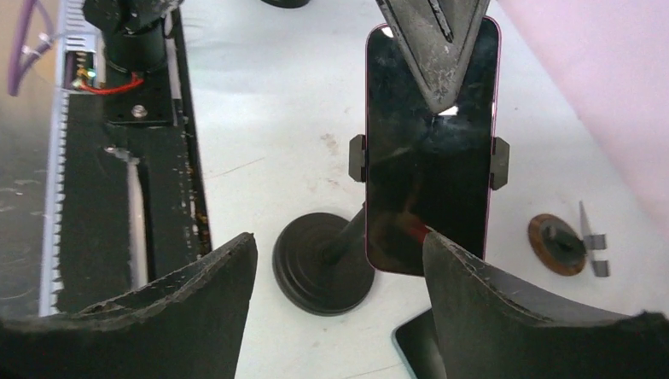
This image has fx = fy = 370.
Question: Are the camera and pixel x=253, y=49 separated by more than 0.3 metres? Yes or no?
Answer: yes

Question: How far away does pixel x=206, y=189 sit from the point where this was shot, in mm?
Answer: It's 406 millimetres away.

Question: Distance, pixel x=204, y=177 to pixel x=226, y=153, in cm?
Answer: About 4.2 centimetres, straight-line.

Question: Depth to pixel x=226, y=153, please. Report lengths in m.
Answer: 0.436 metres, roughly.

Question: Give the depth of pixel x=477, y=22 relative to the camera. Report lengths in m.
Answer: Depth: 0.176 metres.

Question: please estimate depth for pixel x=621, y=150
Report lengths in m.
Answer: It's about 0.658 metres away.

